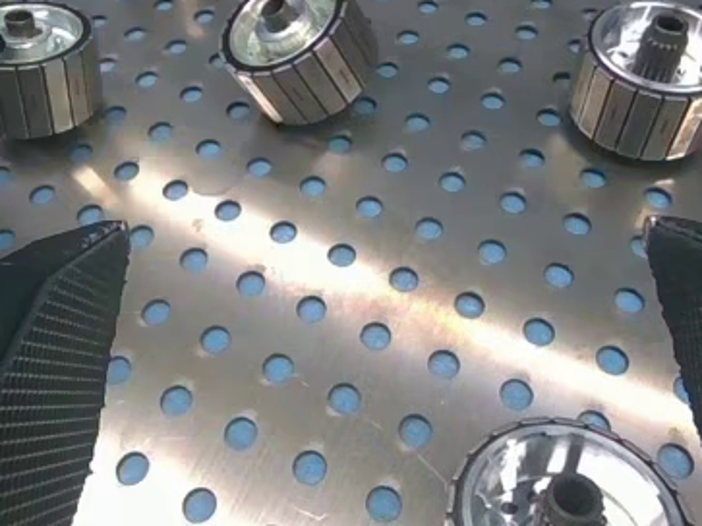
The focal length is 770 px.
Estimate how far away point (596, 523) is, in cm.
11.1
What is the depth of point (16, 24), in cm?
21.0
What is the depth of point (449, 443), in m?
0.16
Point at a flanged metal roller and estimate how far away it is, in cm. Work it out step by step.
Position in the image: (298, 39)
Edge pixels: (244, 86), (358, 10)
Apparent span = √((358 − 244)² + (86 − 10)²) = 137 px
True span ≈ 3.7 cm
Distance from the camera = focal length × true span / apparent span = 770 × 3.7 / 137 = 20.8 cm
